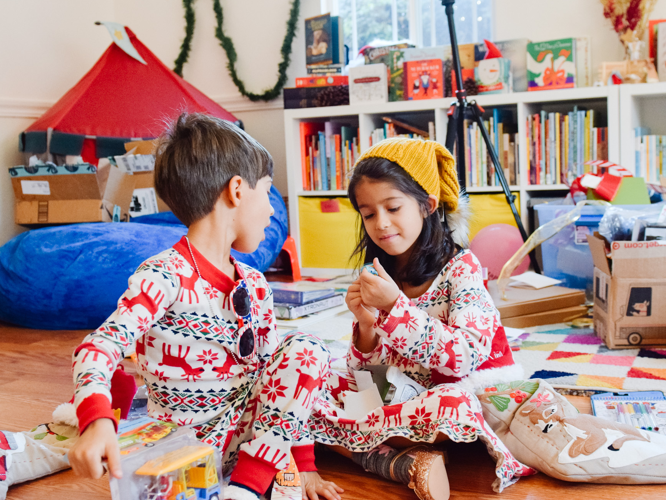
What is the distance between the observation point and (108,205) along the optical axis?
110 inches

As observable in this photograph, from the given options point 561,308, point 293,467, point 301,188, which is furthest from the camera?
point 301,188

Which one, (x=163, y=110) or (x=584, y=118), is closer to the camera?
(x=584, y=118)

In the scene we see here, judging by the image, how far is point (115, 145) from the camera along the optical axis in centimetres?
307

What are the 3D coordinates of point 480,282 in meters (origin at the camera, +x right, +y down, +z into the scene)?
(0.28, 0.06, 1.17)

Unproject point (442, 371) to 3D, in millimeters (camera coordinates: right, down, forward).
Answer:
(193, 213, 1095)

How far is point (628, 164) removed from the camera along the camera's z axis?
253 cm

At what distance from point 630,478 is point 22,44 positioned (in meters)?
3.49

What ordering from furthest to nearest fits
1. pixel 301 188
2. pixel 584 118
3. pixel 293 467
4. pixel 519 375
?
pixel 301 188, pixel 584 118, pixel 519 375, pixel 293 467

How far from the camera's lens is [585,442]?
3.25 ft

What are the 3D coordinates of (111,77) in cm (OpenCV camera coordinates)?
(-113, -88, 324)

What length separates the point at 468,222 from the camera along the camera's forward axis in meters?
1.36

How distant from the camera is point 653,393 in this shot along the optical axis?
1268mm

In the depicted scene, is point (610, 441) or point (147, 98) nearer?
point (610, 441)

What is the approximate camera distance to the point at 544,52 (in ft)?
8.67

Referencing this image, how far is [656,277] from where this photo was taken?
1.64m

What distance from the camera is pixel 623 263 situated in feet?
5.40

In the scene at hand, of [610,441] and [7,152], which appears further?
[7,152]

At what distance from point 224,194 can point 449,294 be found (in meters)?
0.47

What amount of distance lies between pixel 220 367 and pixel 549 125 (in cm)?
216

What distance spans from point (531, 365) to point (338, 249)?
1588mm

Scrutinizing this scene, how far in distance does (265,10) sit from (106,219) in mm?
1563

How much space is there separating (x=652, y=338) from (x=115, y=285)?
66.5 inches
